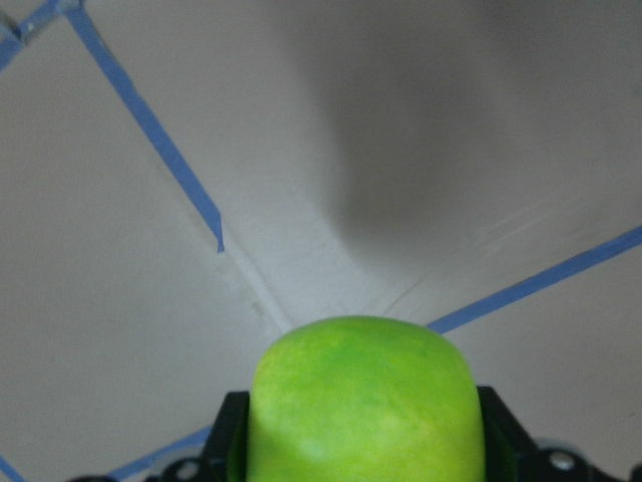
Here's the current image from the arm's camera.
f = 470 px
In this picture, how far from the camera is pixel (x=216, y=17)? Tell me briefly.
Roughly 0.209 m.
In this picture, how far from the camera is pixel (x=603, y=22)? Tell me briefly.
Roughly 0.199 m.
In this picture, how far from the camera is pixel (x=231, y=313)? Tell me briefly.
Roughly 0.264 m.
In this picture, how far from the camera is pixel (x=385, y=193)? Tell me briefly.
Roughly 0.233 m.
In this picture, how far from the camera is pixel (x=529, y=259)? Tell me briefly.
Roughly 0.241 m.
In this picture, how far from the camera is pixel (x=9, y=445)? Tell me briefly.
Roughly 0.313 m.
